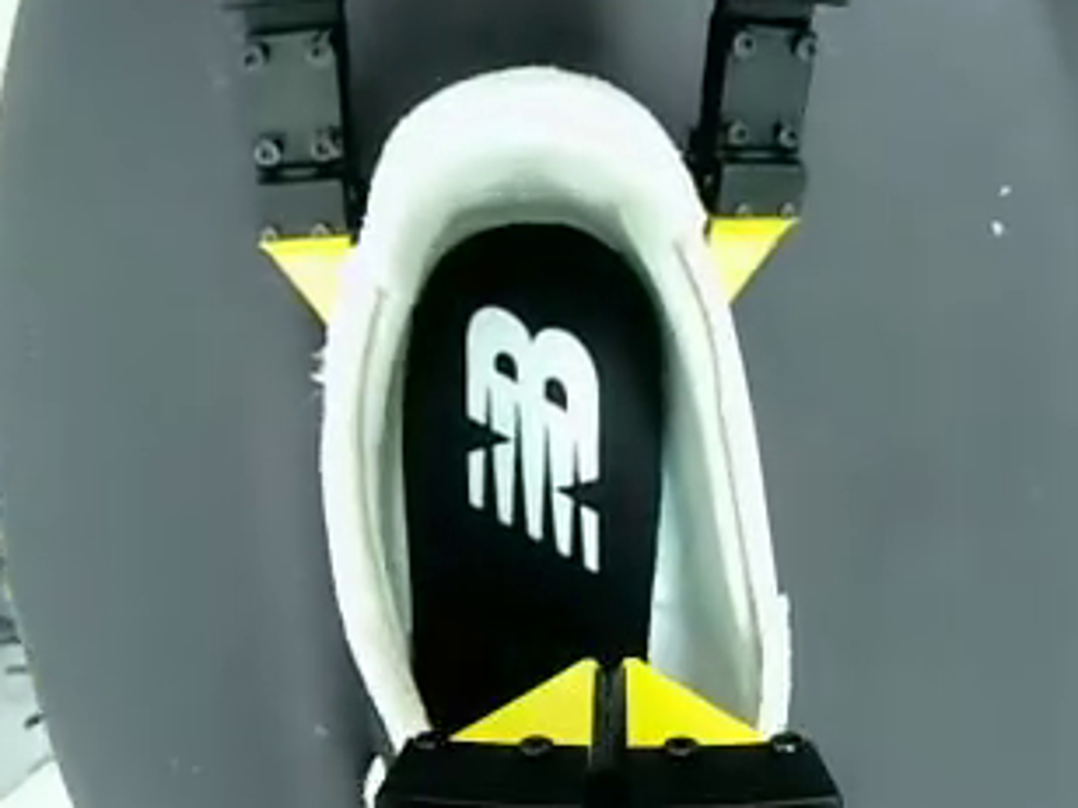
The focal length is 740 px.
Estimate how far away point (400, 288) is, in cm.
12.1
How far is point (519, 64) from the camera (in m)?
0.205
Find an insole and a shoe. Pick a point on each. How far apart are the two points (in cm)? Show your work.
Insole: at (533, 348), depth ≈ 16.3 cm
Shoe: at (544, 477), depth ≈ 16.4 cm
Offset across the image ≈ 2.9 cm
Depth offset = 16.4 - 16.3 = 0.1 cm
Distance = √(offset across the image² + depth offset²) = √(2.9² + 0.1²) = 2.9 cm
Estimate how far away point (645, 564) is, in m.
0.168
